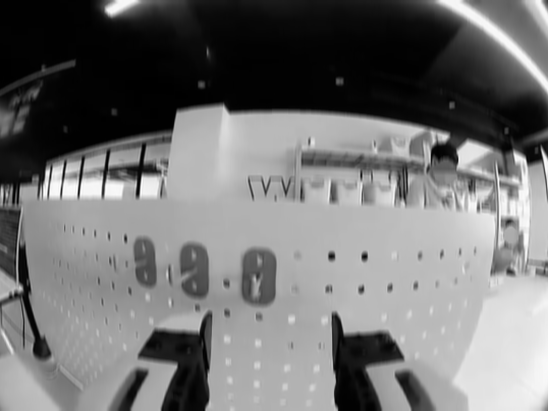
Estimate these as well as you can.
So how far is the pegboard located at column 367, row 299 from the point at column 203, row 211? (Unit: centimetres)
approx. 14.4cm

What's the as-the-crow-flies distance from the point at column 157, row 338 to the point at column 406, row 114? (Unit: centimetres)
approx. 343.9cm

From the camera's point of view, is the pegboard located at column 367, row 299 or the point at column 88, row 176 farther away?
the point at column 88, row 176

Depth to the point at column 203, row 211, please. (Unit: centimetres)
approx. 15.8cm

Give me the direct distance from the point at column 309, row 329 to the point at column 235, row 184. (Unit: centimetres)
approx. 265.4cm

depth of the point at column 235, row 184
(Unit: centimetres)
approx. 272.5cm

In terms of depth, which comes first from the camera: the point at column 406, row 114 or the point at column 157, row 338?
the point at column 157, row 338

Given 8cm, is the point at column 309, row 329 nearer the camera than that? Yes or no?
no

